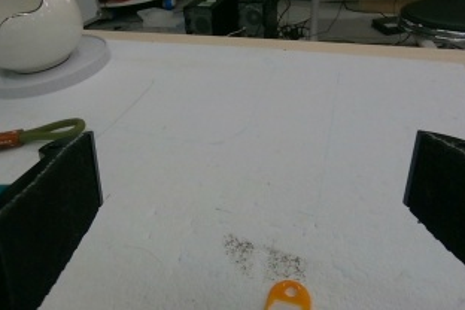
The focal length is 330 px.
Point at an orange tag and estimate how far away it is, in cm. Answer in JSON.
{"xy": [288, 292], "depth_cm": 17.1}
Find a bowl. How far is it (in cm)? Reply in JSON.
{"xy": [23, 27], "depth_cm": 34.9}
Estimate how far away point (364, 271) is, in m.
0.178
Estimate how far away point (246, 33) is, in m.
1.764
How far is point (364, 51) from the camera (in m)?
0.395
